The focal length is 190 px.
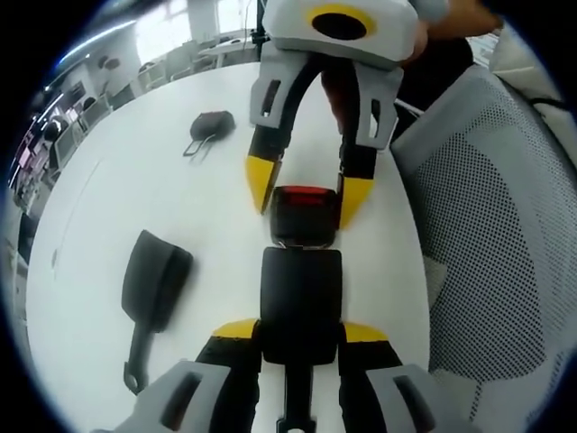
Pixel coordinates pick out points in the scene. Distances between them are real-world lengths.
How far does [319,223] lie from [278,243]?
0.034m

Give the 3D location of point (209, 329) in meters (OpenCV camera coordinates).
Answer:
(-0.064, 0.075, 0.118)

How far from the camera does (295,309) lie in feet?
0.324

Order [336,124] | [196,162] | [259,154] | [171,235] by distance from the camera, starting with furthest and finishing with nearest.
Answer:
[336,124], [196,162], [171,235], [259,154]

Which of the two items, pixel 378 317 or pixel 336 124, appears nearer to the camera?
pixel 378 317

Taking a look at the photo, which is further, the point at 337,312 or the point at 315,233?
the point at 315,233

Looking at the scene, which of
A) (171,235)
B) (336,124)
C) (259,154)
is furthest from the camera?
(336,124)

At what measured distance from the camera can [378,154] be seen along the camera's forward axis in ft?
0.685

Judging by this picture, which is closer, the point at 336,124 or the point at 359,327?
the point at 359,327

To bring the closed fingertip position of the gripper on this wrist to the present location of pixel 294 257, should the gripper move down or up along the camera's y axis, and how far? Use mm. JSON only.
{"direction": "up", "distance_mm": 42}

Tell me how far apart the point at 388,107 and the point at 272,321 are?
15.0cm

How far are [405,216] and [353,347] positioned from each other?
0.473ft

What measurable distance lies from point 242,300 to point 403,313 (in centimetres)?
12.8

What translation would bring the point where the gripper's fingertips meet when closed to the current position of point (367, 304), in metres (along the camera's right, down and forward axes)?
(0.051, 0.000, 0.017)

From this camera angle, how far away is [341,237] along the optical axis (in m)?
0.157

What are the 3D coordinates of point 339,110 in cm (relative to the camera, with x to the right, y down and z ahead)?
(3.4, -9.2, 12.7)

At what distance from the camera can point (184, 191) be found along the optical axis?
0.571 feet

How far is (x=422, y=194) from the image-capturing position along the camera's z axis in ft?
0.639

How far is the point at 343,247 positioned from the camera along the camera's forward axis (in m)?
0.153

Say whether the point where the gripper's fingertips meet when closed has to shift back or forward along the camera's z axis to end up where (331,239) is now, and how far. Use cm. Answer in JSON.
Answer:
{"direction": "forward", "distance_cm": 2.5}

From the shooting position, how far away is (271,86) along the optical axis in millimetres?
103

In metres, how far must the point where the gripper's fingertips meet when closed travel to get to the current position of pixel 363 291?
0.054

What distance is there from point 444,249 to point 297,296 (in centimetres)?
16.9

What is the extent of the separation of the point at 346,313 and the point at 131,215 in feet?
0.790

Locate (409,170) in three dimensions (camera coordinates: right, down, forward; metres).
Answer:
(0.147, -0.074, 0.209)

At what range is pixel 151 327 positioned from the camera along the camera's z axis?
0.103 meters

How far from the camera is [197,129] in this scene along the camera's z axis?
19.9 centimetres
